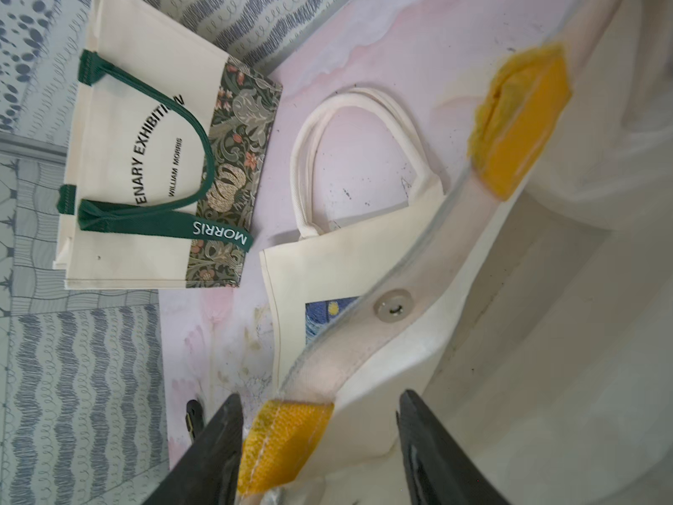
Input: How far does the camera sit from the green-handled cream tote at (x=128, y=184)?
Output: 15.1 in
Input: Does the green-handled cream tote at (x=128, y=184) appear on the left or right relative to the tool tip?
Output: left
